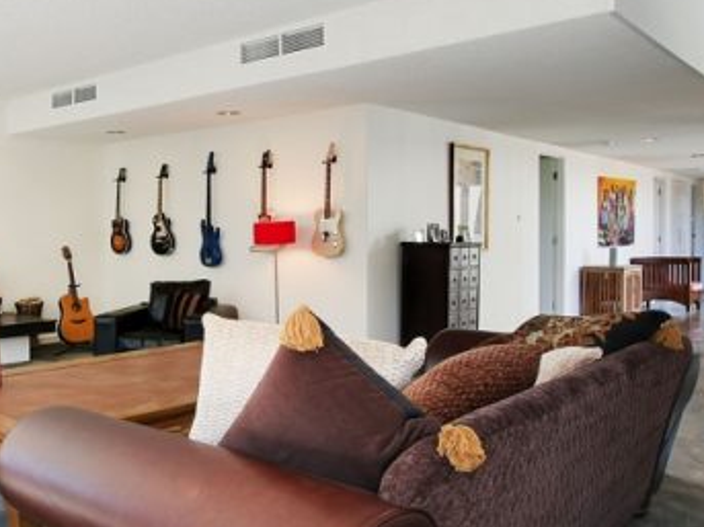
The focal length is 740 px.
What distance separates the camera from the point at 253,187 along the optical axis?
6.18 meters

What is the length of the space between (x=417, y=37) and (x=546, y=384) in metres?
2.51

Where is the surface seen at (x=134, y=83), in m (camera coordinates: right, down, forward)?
(-1.65, -1.37, 5.39)

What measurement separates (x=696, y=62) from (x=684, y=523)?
9.57 feet

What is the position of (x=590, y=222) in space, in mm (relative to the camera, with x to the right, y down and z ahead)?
(2864, -518, 9793)

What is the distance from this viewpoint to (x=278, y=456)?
144 cm

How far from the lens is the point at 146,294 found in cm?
700

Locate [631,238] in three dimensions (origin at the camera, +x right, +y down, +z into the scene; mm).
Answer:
(3798, -357, 11164)

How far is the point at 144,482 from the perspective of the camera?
1344 millimetres

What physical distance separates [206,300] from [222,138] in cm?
146

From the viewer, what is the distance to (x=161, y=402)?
261cm

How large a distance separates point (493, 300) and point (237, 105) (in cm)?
328

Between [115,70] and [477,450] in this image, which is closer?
[477,450]

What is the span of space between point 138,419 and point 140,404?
148 millimetres

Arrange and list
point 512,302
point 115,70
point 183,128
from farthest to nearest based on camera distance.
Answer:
point 512,302, point 183,128, point 115,70

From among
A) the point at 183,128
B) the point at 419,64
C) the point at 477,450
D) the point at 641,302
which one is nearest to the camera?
the point at 477,450

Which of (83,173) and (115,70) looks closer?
(115,70)

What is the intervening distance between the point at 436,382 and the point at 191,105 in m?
4.06

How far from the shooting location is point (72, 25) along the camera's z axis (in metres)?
4.20

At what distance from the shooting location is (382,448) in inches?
54.3

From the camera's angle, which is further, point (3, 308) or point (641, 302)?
point (641, 302)

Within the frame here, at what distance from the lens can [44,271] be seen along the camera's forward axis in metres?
6.82

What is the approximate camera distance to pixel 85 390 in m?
2.79
